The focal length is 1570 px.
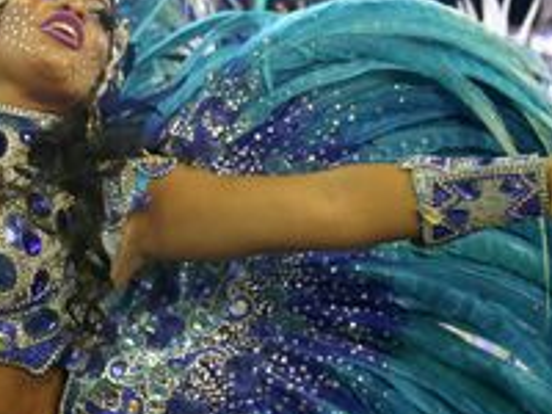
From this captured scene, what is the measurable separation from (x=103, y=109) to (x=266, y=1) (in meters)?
0.78

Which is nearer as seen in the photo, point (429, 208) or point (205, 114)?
point (429, 208)

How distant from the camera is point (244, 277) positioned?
10.7 ft

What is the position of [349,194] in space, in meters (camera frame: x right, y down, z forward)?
(0.13, -0.02, 2.78)

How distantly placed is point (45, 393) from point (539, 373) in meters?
0.98

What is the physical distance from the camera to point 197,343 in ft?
10.6

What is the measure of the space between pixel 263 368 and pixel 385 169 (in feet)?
2.03

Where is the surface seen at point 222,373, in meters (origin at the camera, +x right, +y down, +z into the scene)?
(-0.11, 0.34, 3.20)

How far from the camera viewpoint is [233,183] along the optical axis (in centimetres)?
287

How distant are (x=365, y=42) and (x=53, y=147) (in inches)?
29.0

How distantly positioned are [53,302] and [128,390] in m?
0.41

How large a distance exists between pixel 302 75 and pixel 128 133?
48cm

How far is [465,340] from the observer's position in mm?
3211

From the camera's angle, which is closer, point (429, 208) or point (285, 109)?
point (429, 208)

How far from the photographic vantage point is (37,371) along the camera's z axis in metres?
2.79

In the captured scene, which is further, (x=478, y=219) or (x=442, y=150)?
(x=442, y=150)

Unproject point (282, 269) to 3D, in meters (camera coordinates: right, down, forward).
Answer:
(0.01, 0.13, 3.25)

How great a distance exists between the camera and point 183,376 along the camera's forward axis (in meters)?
3.20

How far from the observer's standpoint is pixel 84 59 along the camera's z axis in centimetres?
289

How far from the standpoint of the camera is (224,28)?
3.52 meters

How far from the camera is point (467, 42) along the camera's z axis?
3.13 metres
